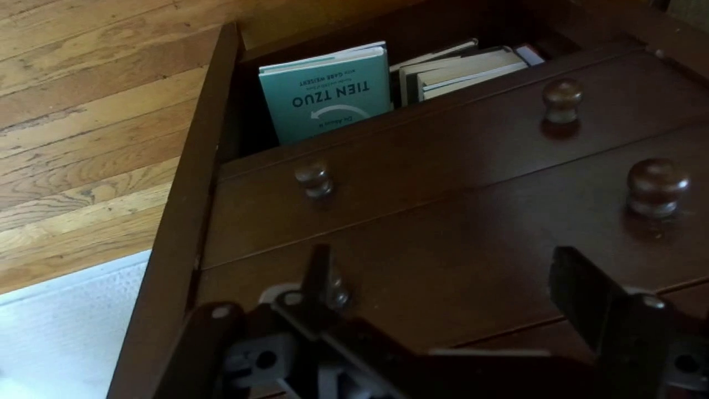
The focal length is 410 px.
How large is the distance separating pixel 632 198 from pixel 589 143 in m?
0.06

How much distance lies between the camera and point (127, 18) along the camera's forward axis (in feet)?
2.15

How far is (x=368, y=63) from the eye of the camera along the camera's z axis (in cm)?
51.0

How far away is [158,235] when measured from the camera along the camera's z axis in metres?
0.32

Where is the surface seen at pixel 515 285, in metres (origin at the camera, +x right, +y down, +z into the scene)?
(0.084, 0.045, 0.216)

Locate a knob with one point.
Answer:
[336,291]

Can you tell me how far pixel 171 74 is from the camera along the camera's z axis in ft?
2.38

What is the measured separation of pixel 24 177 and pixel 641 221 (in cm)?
102.8

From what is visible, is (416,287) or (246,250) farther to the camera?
(246,250)

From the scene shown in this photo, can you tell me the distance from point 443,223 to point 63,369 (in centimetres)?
149.5

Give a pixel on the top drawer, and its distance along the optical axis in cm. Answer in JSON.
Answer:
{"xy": [443, 163], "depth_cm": 29.9}

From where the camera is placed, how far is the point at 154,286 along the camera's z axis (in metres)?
0.28

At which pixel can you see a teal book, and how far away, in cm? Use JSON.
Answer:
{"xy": [333, 92], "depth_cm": 52.9}

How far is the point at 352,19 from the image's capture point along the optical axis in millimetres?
550

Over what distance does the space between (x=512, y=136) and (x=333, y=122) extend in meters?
0.30

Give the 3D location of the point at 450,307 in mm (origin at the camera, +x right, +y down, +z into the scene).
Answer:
(50, 57, 217)

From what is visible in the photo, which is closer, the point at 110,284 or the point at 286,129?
the point at 286,129

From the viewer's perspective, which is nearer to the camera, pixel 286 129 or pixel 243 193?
pixel 243 193

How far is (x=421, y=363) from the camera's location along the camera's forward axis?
0.08m

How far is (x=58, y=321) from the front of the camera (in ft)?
3.66
